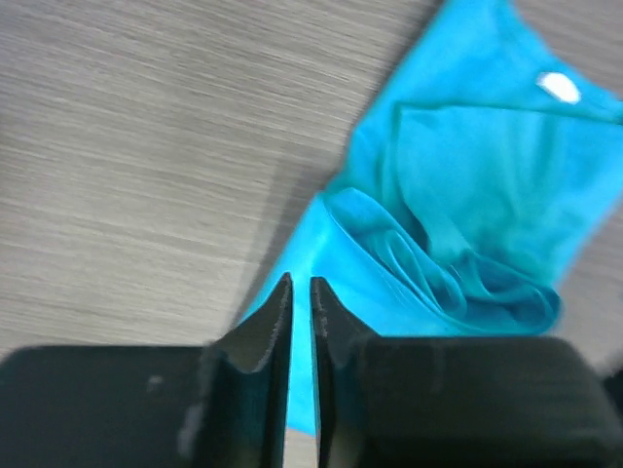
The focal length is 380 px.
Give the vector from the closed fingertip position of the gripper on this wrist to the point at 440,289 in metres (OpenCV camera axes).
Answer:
(0.089, 0.017, 0.106)

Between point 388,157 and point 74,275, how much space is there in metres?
0.247

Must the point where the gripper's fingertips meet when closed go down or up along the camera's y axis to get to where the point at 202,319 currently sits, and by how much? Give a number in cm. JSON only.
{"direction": "down", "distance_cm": 4.7}

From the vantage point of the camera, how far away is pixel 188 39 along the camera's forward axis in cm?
25.5

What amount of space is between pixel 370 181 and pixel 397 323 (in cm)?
11.1

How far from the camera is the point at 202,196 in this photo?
0.279 m

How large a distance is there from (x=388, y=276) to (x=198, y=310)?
0.152m

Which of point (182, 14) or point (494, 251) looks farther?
point (494, 251)

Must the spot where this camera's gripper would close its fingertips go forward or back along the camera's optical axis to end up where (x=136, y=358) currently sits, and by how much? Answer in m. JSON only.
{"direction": "back", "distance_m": 0.117}

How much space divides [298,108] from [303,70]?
0.086ft

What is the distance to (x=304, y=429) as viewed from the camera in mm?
326

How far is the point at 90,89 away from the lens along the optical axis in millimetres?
253

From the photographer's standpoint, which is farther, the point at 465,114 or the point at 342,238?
the point at 465,114

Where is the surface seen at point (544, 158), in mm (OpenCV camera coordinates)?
(179, -60, 292)

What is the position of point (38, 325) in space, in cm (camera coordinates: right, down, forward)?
(-20.5, 6.6, 28.3)

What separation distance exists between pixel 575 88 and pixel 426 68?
12.7 cm

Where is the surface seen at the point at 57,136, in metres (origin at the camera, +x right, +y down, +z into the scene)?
(-0.173, -0.068, 0.256)

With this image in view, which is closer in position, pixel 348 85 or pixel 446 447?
pixel 446 447

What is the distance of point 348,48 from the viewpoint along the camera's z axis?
27.0cm

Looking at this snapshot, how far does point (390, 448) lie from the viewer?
30 millimetres

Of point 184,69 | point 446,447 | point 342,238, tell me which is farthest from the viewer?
point 184,69

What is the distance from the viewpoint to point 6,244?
0.876 ft

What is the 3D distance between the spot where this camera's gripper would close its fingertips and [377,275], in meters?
0.110

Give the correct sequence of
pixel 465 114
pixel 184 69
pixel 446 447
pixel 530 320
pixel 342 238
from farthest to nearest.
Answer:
1. pixel 530 320
2. pixel 465 114
3. pixel 184 69
4. pixel 342 238
5. pixel 446 447

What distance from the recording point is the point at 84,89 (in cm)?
25.3

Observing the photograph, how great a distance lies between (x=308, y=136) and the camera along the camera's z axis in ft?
0.919

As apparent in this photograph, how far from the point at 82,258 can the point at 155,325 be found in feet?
0.237
